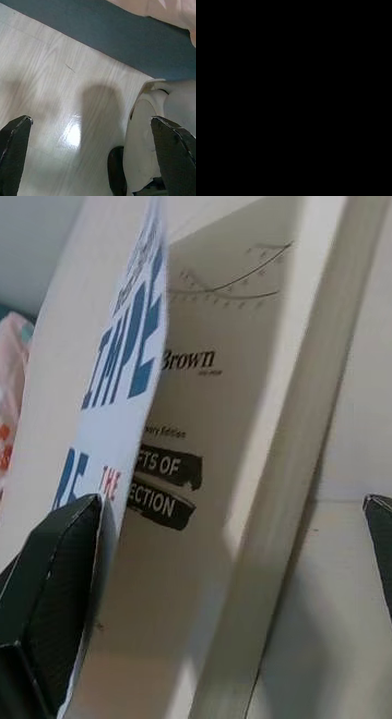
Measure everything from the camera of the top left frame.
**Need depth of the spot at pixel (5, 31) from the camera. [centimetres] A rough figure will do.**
About 50 cm from the camera.

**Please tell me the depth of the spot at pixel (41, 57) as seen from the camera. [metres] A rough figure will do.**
That's 0.51 m.

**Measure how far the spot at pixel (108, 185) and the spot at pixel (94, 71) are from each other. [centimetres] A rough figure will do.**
They're about 30 cm apart.

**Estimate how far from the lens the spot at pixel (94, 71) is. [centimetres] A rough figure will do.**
About 54 cm from the camera.

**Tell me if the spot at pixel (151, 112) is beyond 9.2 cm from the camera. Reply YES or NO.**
YES

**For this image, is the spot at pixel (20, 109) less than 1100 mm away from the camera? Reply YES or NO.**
YES

